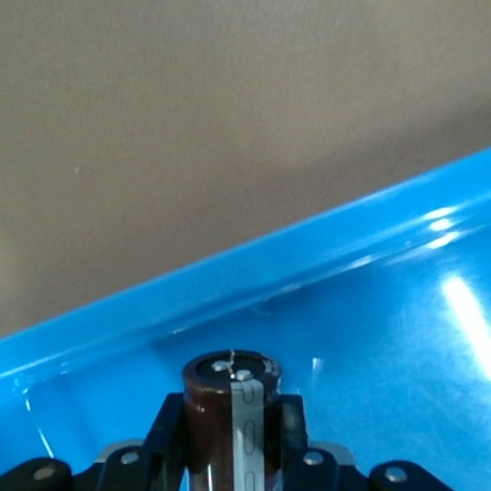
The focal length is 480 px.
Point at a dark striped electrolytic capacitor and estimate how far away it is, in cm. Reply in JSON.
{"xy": [232, 395], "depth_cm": 13.0}
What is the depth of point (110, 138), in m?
0.173
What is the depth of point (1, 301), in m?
0.194
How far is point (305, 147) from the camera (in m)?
0.162
